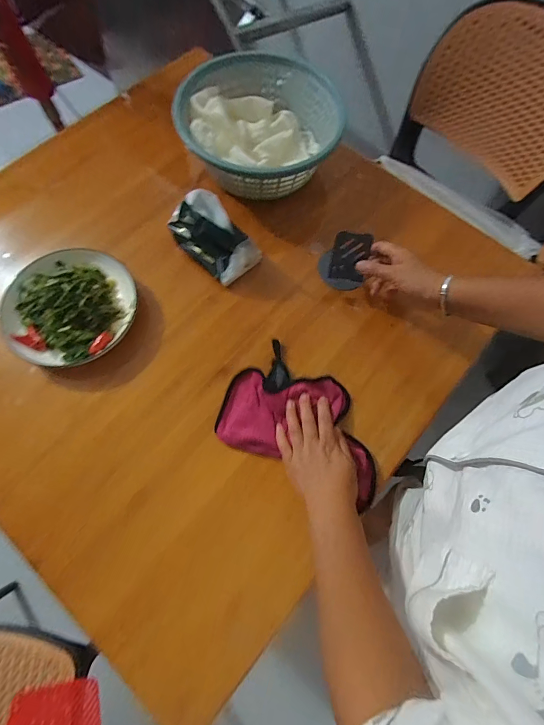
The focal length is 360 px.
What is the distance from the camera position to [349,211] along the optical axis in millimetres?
714

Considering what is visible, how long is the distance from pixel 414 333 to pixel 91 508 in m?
0.559

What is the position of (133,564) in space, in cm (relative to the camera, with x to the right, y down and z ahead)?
(-18.0, 26.2, 46.4)

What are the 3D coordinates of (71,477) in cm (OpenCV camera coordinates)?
(-28.1, 16.1, 50.3)

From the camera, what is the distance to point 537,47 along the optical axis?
0.873 m

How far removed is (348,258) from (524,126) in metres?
0.767

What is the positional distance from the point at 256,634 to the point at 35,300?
57.1 centimetres

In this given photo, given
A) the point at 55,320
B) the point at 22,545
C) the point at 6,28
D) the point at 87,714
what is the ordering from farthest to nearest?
the point at 6,28 → the point at 87,714 → the point at 55,320 → the point at 22,545

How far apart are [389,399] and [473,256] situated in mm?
377

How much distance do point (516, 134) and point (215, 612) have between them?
1.260 meters

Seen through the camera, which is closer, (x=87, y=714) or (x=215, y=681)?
(x=215, y=681)

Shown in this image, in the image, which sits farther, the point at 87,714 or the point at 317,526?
the point at 87,714

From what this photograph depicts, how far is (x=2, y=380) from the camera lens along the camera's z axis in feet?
1.781

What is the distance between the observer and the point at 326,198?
71.0 cm

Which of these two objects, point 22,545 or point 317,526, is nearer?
point 317,526

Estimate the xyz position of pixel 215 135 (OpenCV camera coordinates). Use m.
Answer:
(-0.099, -0.394, 0.622)

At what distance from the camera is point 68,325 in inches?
21.68

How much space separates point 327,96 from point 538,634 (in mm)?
815

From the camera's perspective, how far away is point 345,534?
0.414 m

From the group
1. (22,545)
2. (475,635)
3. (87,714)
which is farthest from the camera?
(87,714)

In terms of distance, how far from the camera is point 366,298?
62.6 cm

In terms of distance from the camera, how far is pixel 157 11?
129.4 cm

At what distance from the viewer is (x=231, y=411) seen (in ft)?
1.763
